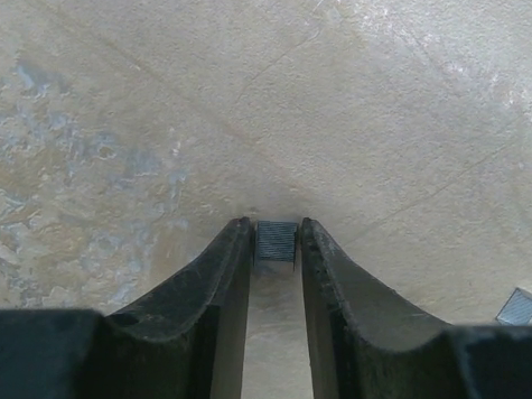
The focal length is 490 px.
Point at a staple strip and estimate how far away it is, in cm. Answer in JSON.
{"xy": [276, 244], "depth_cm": 15.0}
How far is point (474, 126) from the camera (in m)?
0.14
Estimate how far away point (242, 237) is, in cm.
12.8
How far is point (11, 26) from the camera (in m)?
0.14
